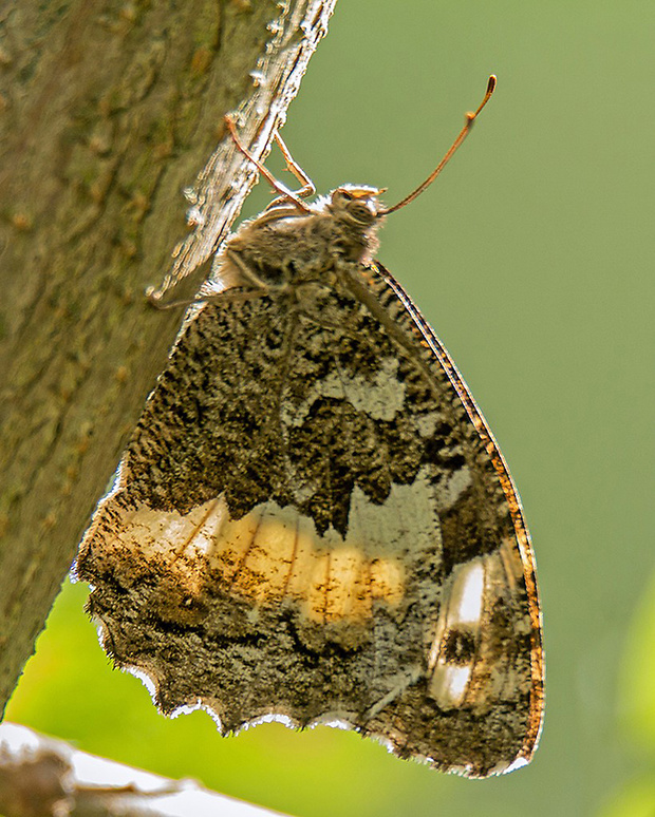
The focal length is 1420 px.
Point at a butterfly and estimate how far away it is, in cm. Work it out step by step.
Position in the image: (324, 510)
Edges: (229, 125), (398, 753)
Apparent size = sqrt((398 - 229)^2 + (753 - 125)^2) = 650 px
Actual size ≈ 3.9 cm
Depth = focal length * actual size / apparent size = 1420 * 3.9 / 650 = 8.5 cm
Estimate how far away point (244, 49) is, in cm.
6.8
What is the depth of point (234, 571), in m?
0.085
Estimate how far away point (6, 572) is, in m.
0.067
